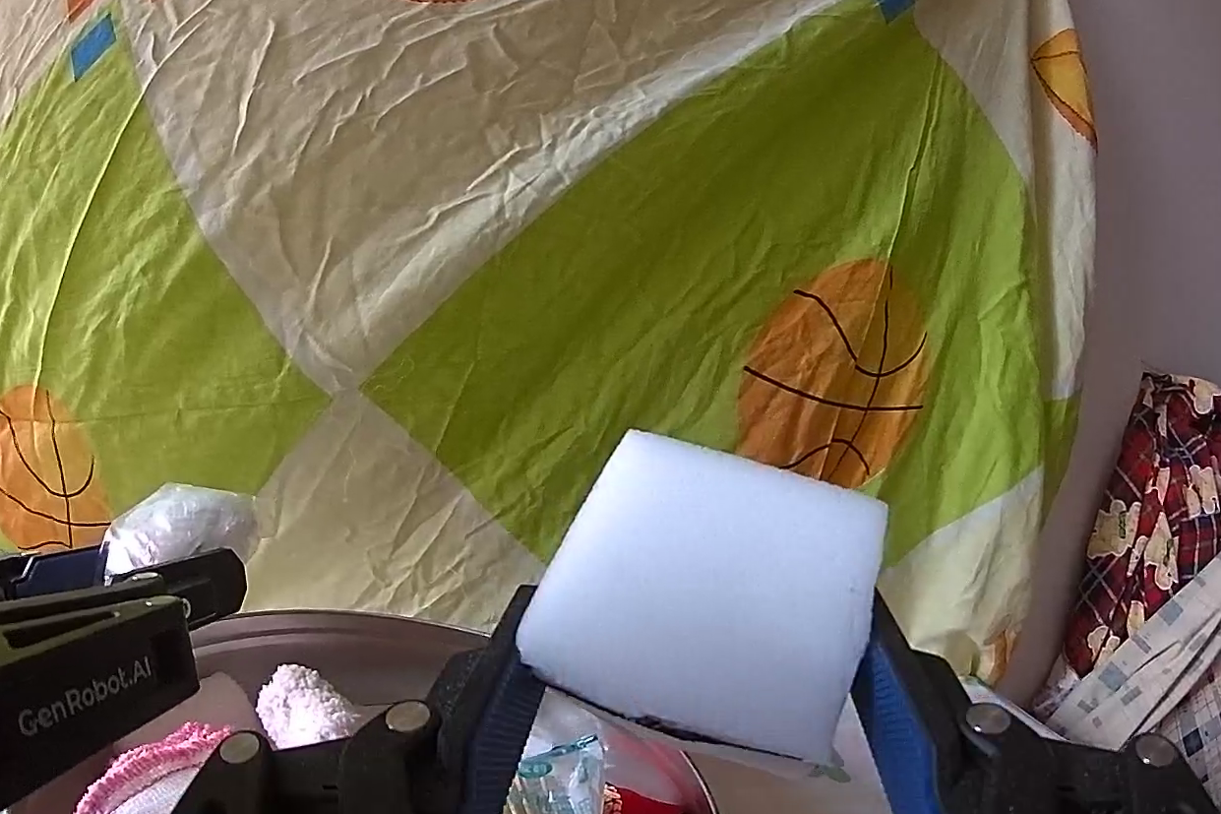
Q: Which side is the red-orange patterned cloth @ column 1191, row 471 on compared to the white foam sponge block @ column 705, row 592 in the image, right or left?
A: right
Q: To get to the white foam sponge block @ column 705, row 592, which way along the depth axis does the red-orange patterned cloth @ column 1191, row 471 move, closer to the camera or farther from it?
A: closer
Q: Can you confirm whether the white foam sponge block @ column 705, row 592 is narrower than 1 inch? Write 1 for yes and 0 for no.
A: 0
